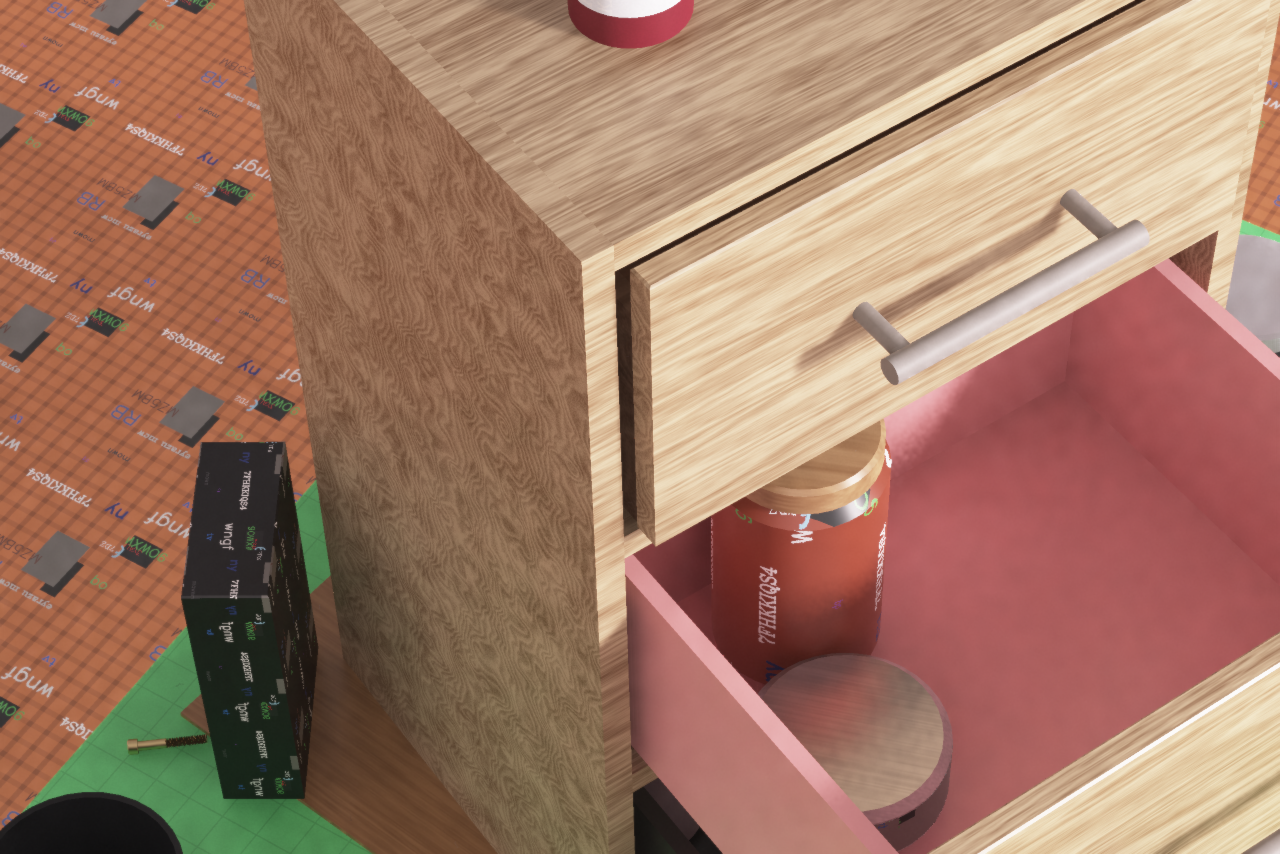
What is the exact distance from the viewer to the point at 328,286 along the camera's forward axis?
1.319 m

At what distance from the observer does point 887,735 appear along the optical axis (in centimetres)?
128.6

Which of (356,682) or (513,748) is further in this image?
(356,682)

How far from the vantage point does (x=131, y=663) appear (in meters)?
2.483

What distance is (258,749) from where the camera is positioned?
149.1cm

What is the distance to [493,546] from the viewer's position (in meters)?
1.293

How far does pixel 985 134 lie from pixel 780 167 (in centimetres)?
8.7

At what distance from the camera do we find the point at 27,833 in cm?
140.3

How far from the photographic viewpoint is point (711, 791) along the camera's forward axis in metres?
1.273

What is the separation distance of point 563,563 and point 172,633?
4.331ft

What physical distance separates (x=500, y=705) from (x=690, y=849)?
108mm

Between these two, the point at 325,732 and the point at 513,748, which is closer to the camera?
the point at 513,748

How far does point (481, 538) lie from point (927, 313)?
8.63 inches

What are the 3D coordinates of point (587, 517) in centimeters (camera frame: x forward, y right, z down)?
(118.2, -2.0, 3.4)

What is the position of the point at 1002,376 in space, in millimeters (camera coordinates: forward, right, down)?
(1416, 162, -23)

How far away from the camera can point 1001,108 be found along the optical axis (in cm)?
114.1

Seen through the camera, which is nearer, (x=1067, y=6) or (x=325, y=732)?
(x=1067, y=6)
